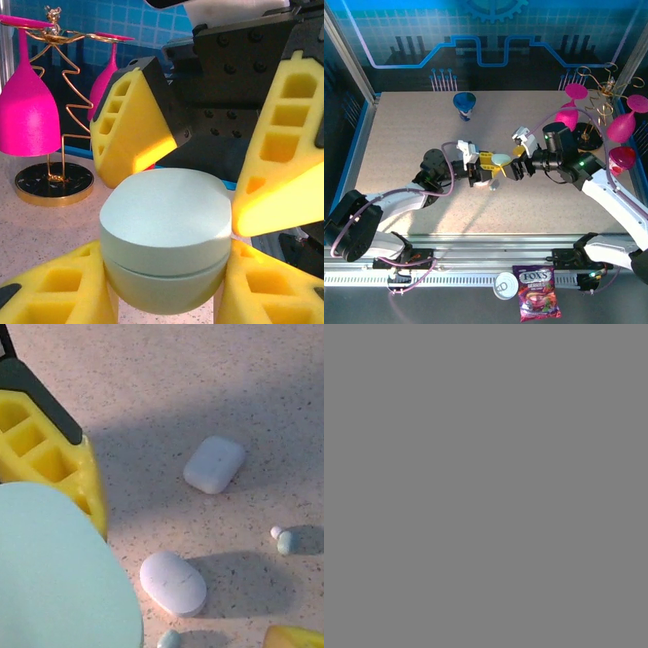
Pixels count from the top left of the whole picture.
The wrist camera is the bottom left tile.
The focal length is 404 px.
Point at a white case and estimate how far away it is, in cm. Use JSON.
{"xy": [174, 582], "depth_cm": 32.3}
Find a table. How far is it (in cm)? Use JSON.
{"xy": [257, 361], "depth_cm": 45.8}
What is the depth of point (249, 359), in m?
0.462
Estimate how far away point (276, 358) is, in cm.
45.3
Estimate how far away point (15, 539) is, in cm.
9.3
